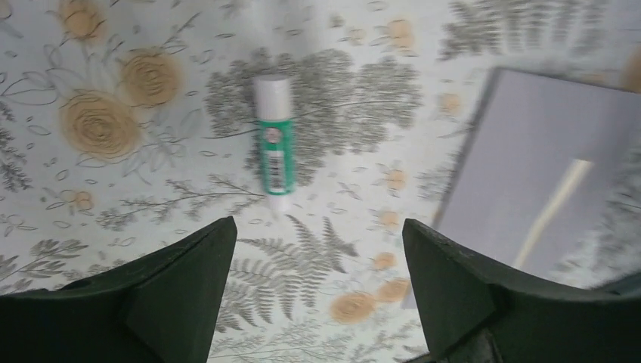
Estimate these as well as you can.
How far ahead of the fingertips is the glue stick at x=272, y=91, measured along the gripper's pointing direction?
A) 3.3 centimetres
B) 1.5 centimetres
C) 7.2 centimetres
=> C
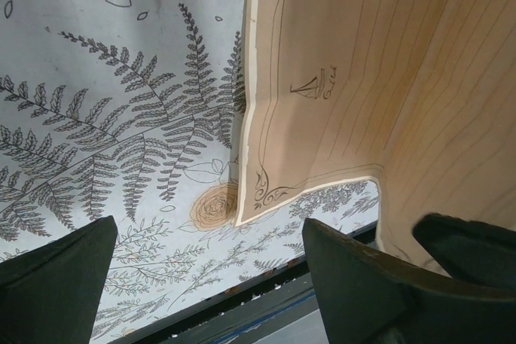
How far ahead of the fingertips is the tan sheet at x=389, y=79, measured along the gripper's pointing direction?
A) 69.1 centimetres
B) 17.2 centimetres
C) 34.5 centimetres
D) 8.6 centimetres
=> D
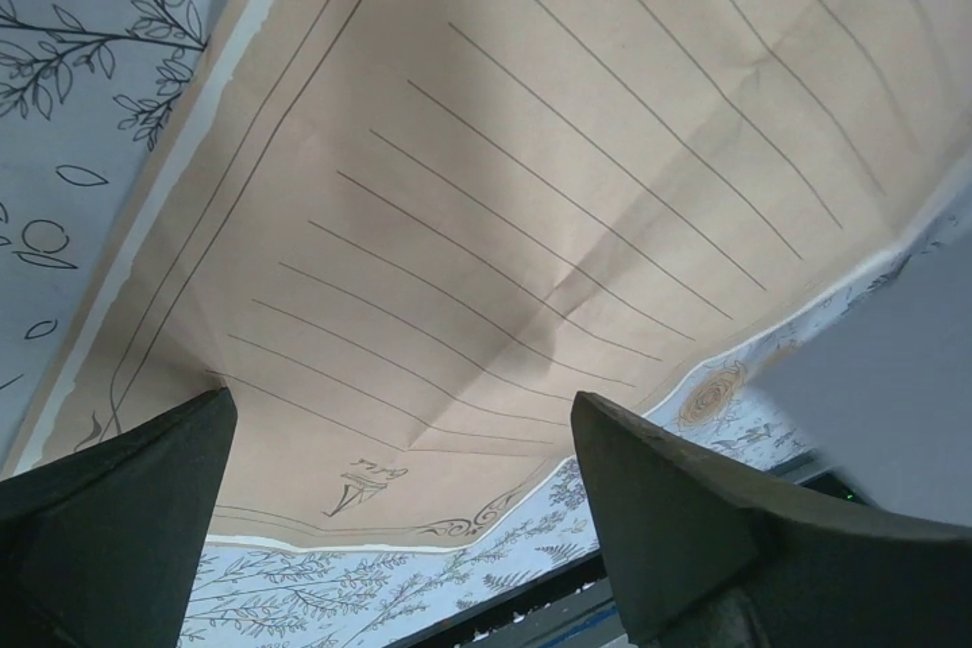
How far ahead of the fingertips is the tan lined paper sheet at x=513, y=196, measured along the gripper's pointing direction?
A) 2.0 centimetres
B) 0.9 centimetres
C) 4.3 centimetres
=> C
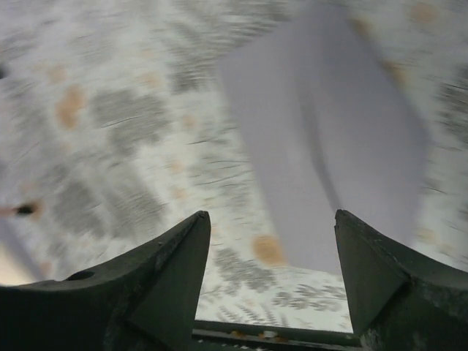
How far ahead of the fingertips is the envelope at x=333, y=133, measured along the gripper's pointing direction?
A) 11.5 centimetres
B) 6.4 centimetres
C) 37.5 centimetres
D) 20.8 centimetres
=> A
